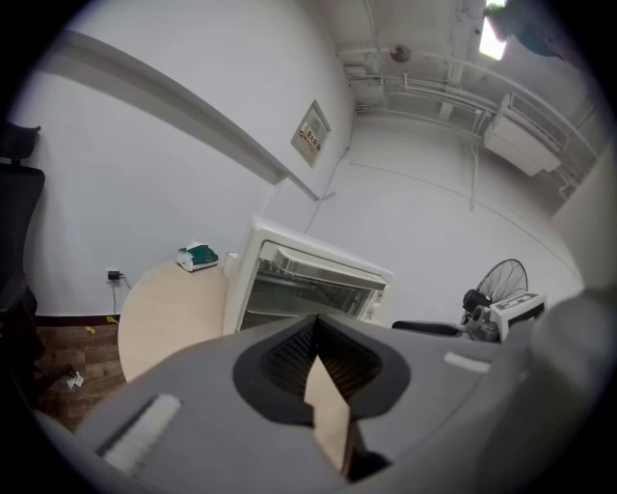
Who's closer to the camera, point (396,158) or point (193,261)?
point (193,261)
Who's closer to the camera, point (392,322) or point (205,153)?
point (205,153)
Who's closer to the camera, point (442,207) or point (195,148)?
point (195,148)
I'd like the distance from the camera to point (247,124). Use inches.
27.4 in
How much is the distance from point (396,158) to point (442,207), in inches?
32.8 in
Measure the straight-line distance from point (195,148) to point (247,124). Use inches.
13.5 in
